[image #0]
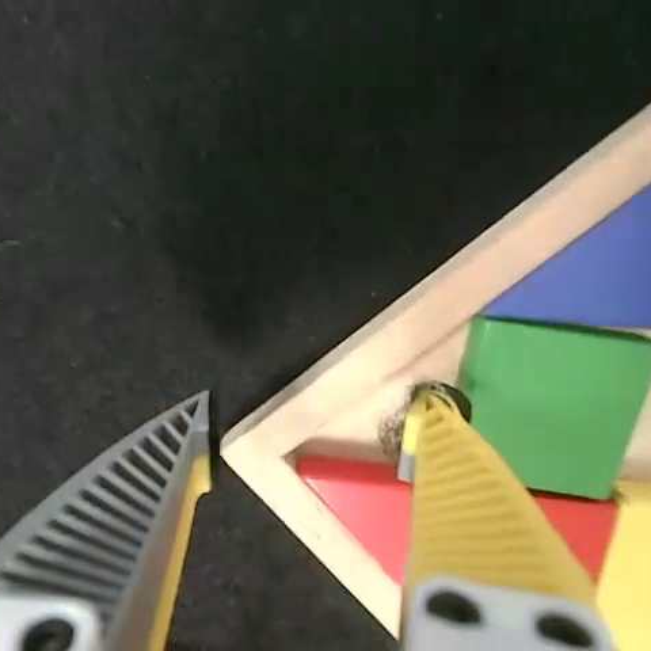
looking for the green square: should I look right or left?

right

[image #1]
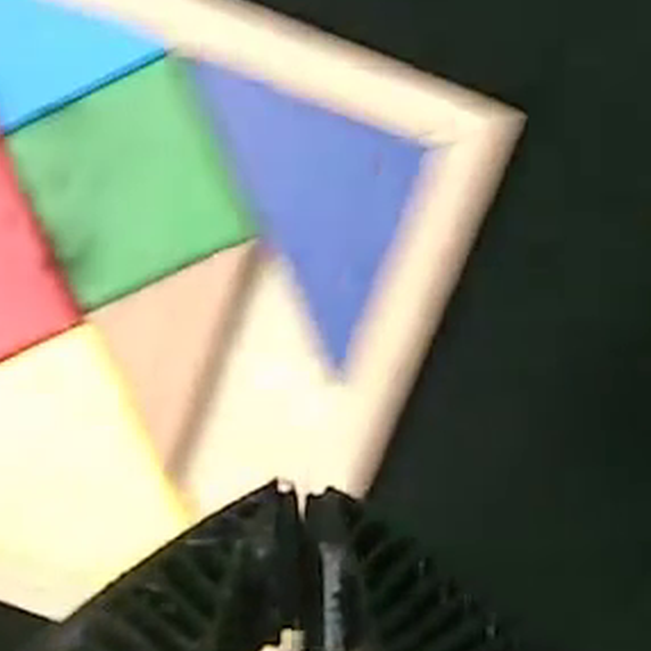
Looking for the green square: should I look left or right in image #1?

left

